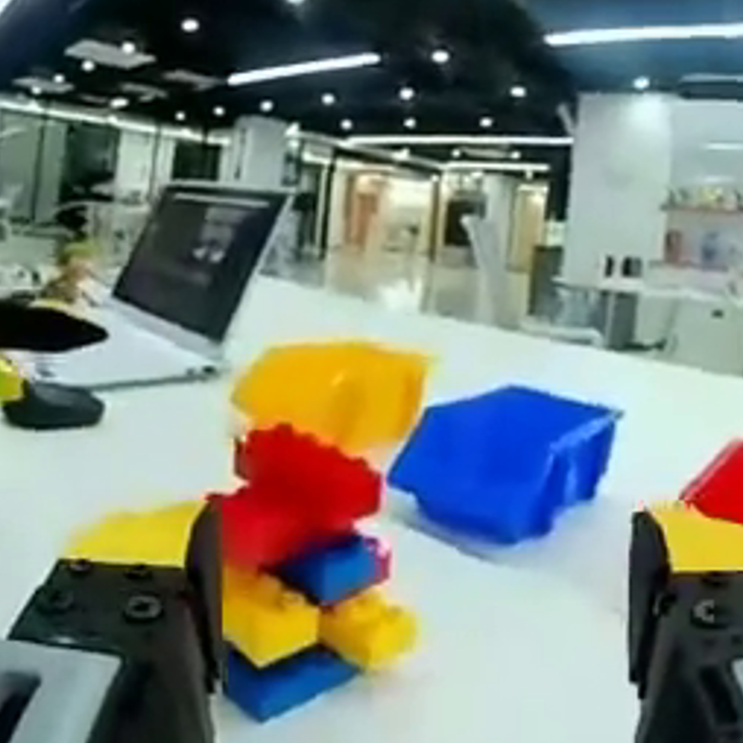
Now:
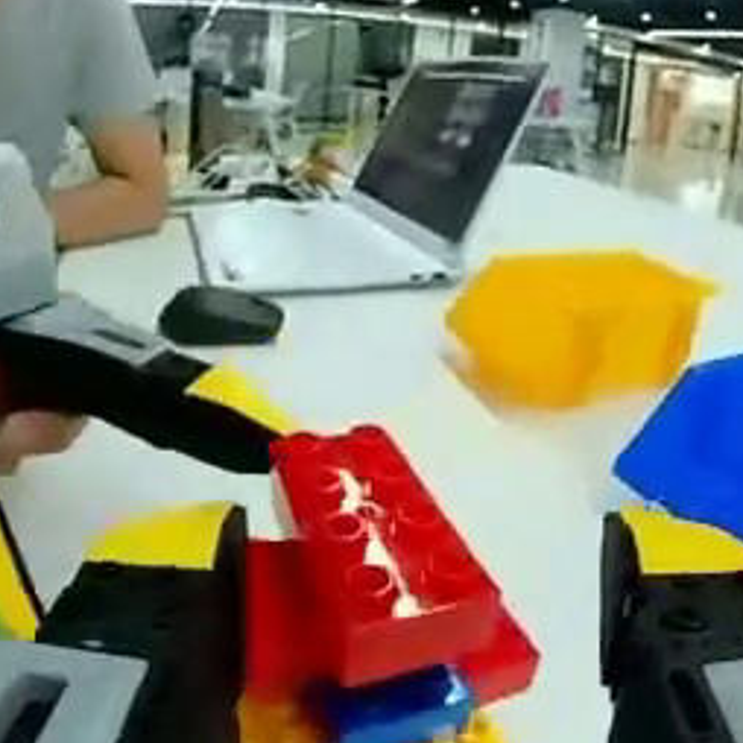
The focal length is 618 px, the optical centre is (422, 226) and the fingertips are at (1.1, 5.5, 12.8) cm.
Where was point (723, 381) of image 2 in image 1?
[452, 420]
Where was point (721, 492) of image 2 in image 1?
[464, 490]
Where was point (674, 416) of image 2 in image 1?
[424, 440]
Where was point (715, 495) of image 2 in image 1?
[461, 492]
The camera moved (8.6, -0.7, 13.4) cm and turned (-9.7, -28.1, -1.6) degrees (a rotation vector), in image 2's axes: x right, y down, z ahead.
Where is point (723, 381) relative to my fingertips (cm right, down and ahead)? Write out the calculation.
Match in image 1: (452, 420)
Lens distortion: too large to triangulate
Estimated depth ~ 29.5 cm
Right of the camera ~ 16.1 cm
Down from the camera ~ 8.3 cm
From the fingertips = (right, down, depth) - fingertips = (16.1, 8.3, 29.5) - (1.1, 5.5, 12.8) = (15.0, 2.8, 16.7) cm
Between the fingers? no
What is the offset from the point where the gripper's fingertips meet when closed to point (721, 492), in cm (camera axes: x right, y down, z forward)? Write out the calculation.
Match in image 1: (464, 490)
Lens distortion: too large to triangulate
Estimated depth ~ 23.5 cm
Right of the camera ~ 13.4 cm
Down from the camera ~ 12.0 cm
From the fingertips = (right, down, depth) - fingertips = (13.4, 12.0, 23.5) - (1.1, 5.5, 12.8) = (12.3, 6.5, 10.7) cm
Between the fingers? no
